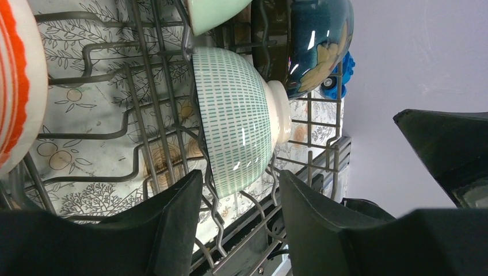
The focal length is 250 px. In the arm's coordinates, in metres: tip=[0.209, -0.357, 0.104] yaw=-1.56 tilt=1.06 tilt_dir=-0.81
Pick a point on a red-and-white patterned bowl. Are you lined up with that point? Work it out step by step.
Red-and-white patterned bowl: at (22, 60)
Where the gripper would land if lowered straight down: (239, 171)
Gap right in the image ≈ -0.090 m
Gap up in the image ≈ 0.059 m
Image right, in the arm's axes = (cos(yaw), sin(yaw)) = (cos(-1.56), sin(-1.56)) = (0.011, -1.000)
Image up, in the arm's axes = (-sin(yaw), cos(yaw)) = (1.000, 0.011)
Move = gap right · image right + gap up · image up = -0.090 · (0.011, -1.000) + 0.059 · (1.000, 0.011) = (0.058, 0.091) m
New position = tip + move = (0.209, -0.357) + (0.058, 0.091) = (0.267, -0.266) m
Distance to move = √(0.058² + 0.091²) = 0.108 m
Lined up (within 0.02 m)? 0.108 ≥ 0.02, so no
